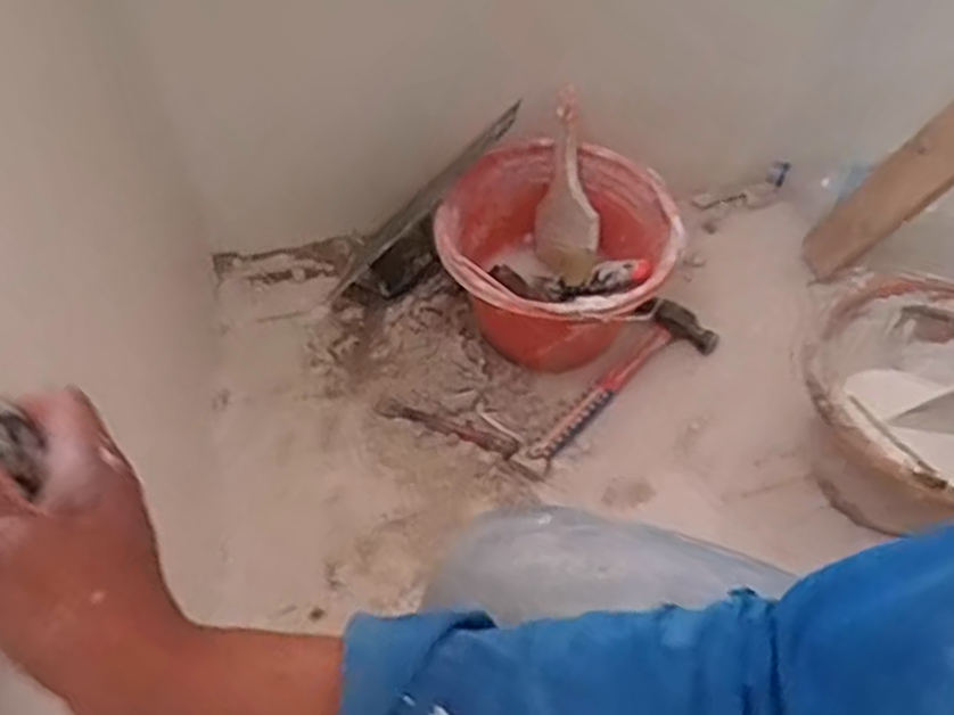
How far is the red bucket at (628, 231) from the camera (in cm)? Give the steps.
Endpoints: (486, 339), (653, 172)
Real size ≈ 25.6 cm
Apparent size = sqrt((653 - 486)^2 + (339 - 172)^2) = 236 px
Focal length ≈ 890 px
Depth = focal length * real size / apparent size = 890 * 25.6 / 236 = 96.5 cm
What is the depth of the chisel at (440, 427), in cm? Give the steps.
Endpoints: (379, 402), (517, 451)
Real size ≈ 15.3 cm
Apparent size = sqrt((517 - 379)^2 + (451 - 402)^2) = 146 px
Depth = focal length * real size / apparent size = 890 * 15.3 / 146 = 93.3 cm
